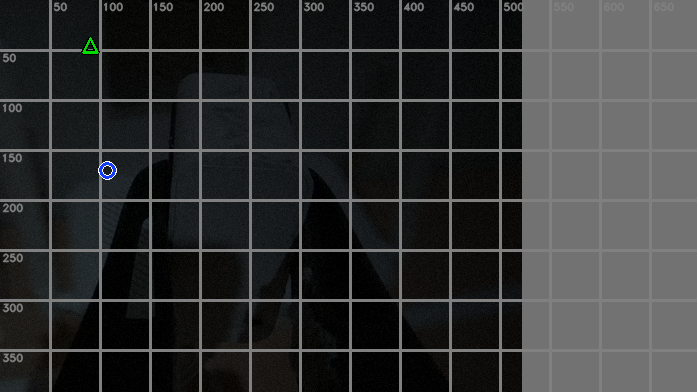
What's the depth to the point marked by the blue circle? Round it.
0.33 m
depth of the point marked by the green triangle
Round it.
0.26 m
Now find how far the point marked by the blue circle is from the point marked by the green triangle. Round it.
0.10 m
